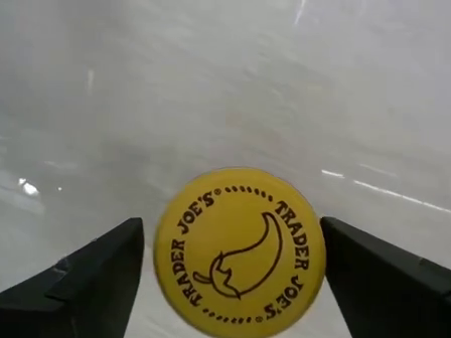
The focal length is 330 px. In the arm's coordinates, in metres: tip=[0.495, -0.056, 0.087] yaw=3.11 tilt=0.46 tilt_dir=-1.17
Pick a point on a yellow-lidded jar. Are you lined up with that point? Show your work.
Yellow-lidded jar: pixel (238, 255)
Where the gripper would land: (238, 236)
Offset right in the picture ≈ 0.001 m
Offset up in the picture ≈ -0.003 m
Picture right, in the arm's axes = (cos(yaw), sin(yaw)) = (cos(3.11), sin(3.11)) = (-1.000, 0.032)
Picture up, in the arm's axes = (-sin(yaw), cos(yaw)) = (-0.032, -1.000)
Move = offset right × picture right + offset up × picture up = 0.001 × (-1.000, 0.032) + (-0.003) × (-0.032, -1.000) = (-0.001, 0.003) m
Target = tip + move = (0.495, -0.056) + (-0.001, 0.003) = (0.494, -0.053) m
Length of the move = √((-0.001)² + 0.003²) = 0.003 m
Lined up (within 0.02 m)? 0.003 < 0.02, so yes
